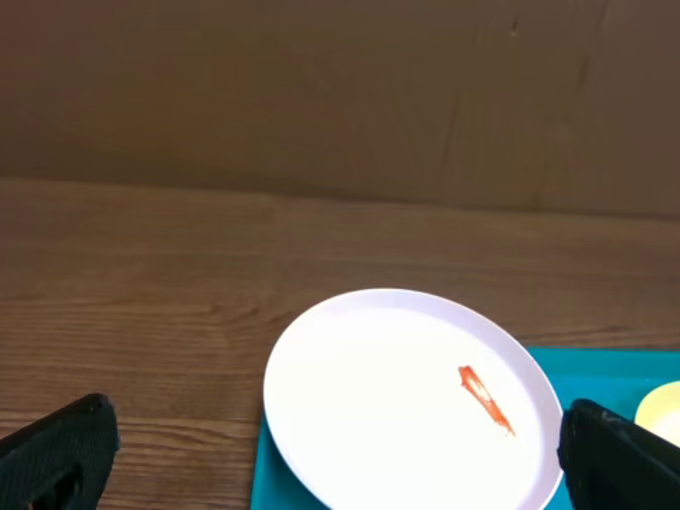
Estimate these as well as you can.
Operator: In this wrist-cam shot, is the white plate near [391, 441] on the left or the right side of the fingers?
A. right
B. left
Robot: A
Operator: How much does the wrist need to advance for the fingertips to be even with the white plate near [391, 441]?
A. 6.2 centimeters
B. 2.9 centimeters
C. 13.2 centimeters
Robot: C
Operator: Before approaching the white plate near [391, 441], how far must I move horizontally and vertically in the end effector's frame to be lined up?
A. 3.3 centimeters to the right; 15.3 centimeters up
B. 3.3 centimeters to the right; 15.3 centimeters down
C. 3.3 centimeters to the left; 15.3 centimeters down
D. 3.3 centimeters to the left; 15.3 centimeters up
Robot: B
